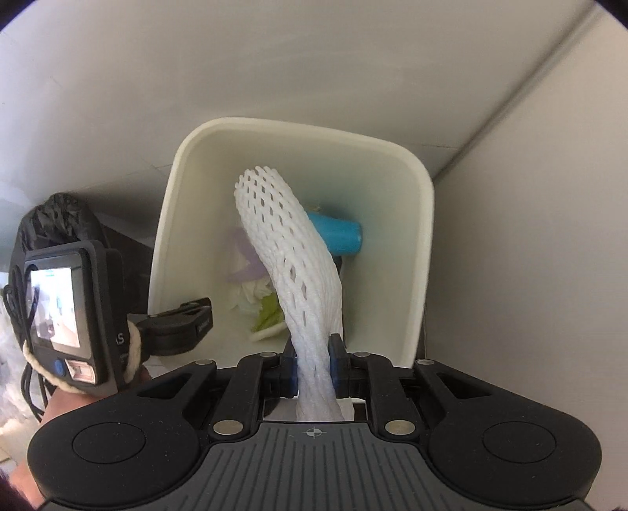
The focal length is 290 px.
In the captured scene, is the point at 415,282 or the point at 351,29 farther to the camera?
the point at 415,282

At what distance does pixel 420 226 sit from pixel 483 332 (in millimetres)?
158

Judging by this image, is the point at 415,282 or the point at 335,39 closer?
the point at 335,39

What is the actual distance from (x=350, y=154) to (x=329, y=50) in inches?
4.07

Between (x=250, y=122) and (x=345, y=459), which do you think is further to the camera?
(x=250, y=122)

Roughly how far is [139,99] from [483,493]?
0.919ft

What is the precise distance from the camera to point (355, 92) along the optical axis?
0.20 m

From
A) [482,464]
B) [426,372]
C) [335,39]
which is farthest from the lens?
[335,39]

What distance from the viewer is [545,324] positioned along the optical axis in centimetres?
19.7

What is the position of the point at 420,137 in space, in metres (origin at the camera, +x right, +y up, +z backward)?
(0.109, 0.135, -0.265)

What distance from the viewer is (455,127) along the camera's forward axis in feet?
0.80

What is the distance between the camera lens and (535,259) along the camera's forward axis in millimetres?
205

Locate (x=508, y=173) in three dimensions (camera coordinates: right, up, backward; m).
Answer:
(0.183, 0.092, -0.221)

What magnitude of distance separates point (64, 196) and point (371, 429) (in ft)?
1.52

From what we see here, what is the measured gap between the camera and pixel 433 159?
0.31 metres

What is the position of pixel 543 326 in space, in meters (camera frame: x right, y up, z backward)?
(0.203, -0.049, -0.199)

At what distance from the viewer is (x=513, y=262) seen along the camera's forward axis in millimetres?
237

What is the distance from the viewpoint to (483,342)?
0.960ft

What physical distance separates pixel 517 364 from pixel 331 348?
0.25 meters

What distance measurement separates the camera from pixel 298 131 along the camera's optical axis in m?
0.22

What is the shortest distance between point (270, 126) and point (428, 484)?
0.25m

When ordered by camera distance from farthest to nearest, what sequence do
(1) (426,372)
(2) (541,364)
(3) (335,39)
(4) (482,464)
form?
(2) (541,364), (3) (335,39), (1) (426,372), (4) (482,464)

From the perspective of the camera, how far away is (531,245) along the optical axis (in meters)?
0.21
